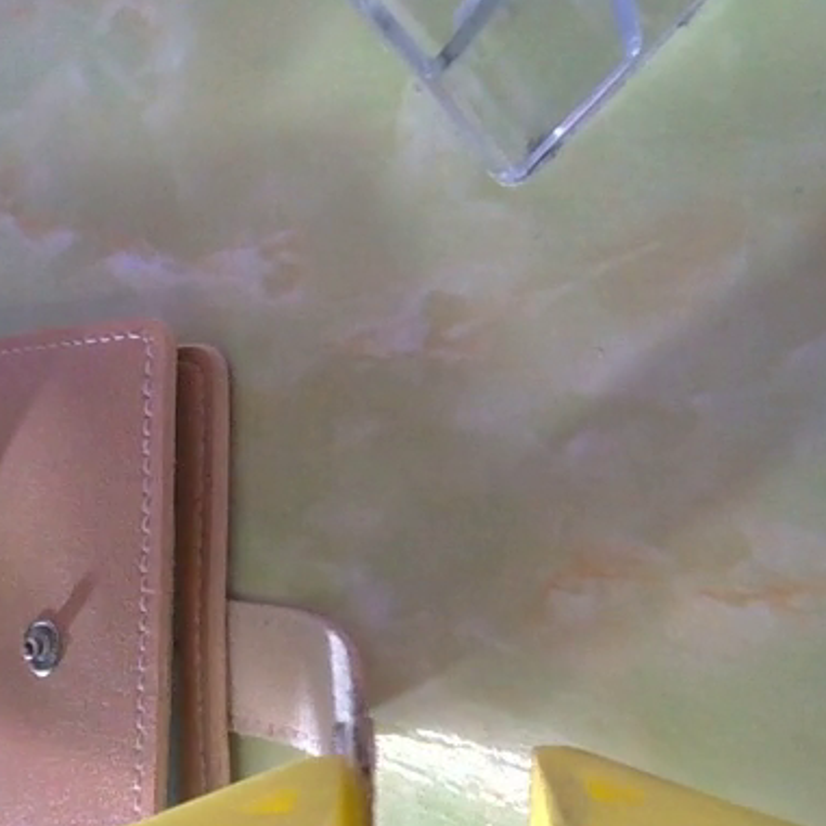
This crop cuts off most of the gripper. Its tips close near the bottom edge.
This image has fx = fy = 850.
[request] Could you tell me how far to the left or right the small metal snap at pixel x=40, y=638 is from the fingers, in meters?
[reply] 0.068m to the left
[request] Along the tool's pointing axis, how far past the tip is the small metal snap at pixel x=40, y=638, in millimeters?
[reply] 49mm
